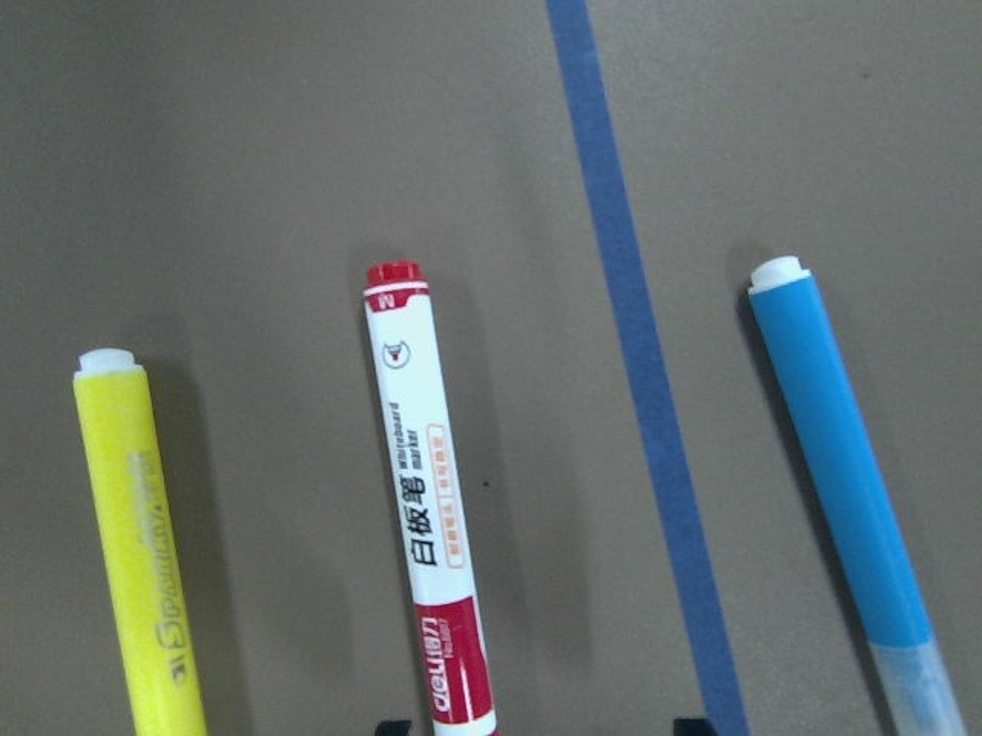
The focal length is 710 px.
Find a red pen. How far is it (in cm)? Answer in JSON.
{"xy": [427, 514], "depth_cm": 16.4}
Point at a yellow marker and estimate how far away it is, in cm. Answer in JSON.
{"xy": [135, 537], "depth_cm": 16.3}
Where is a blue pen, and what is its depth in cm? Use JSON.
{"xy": [849, 489], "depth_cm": 17.0}
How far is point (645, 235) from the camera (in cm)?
18.2
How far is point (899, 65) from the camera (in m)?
0.185
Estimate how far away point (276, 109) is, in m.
0.179
